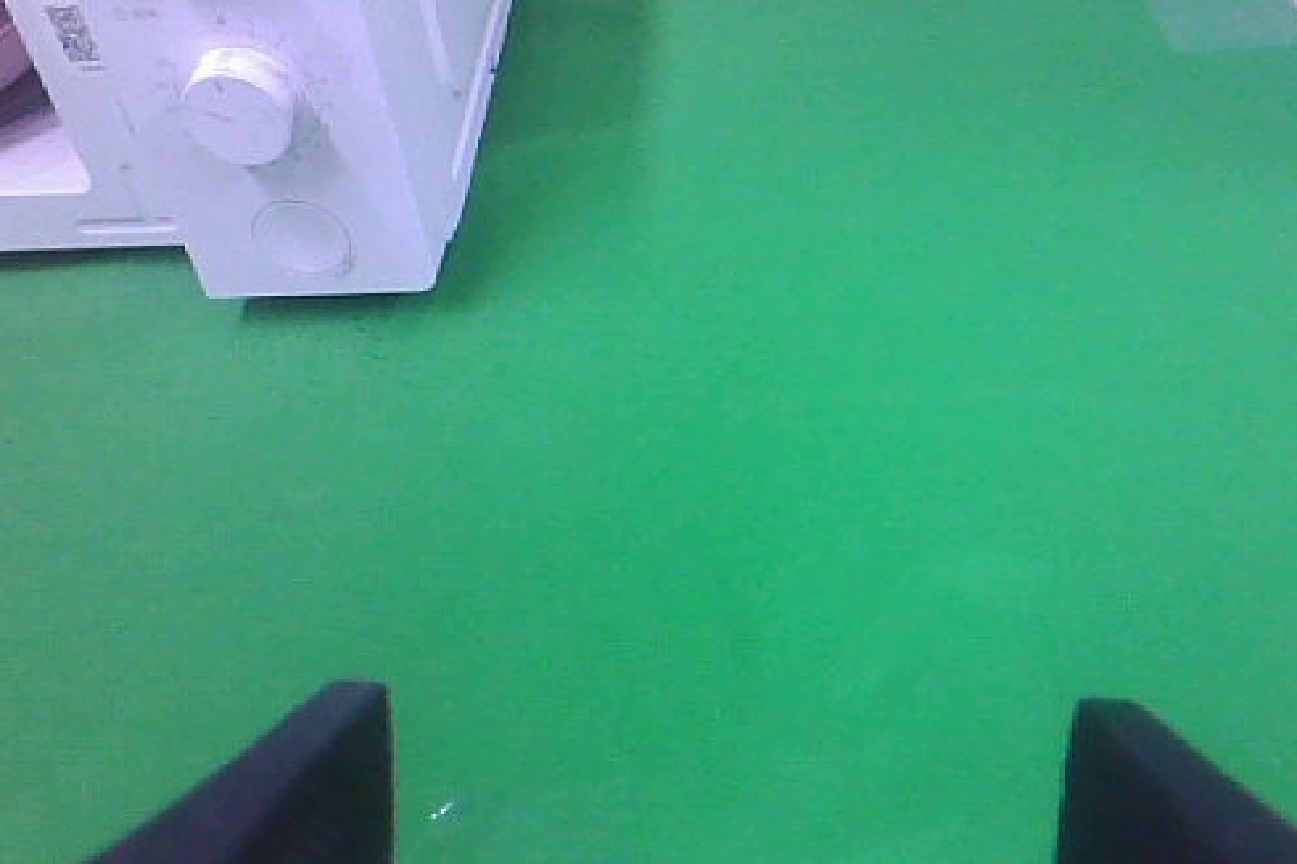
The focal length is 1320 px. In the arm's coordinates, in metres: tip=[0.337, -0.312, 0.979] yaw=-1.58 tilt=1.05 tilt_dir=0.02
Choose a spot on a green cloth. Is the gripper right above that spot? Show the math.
Green cloth: at (949, 381)
Where the gripper would land: below the image
Gap right in the image ≈ 0.073 m
Gap up in the image ≈ 0.276 m
Image right, in the arm's axes = (cos(yaw), sin(yaw)) = (cos(-1.58), sin(-1.58)) = (-0.009, -1.000)
Image up, in the arm's axes = (-sin(yaw), cos(yaw)) = (1.000, -0.009)
Move = gap right * image right + gap up * image up = 0.073 * (-0.009, -1.000) + 0.276 * (1.000, -0.009) = (0.275, -0.075) m
New position = tip + move = (0.337, -0.312) + (0.275, -0.075) = (0.612, -0.387) m
Distance to move = sqrt(0.275^2 + (-0.075)^2) = 0.285 m
Lined up (within 0.02 m)? 0.285 >= 0.02, so no
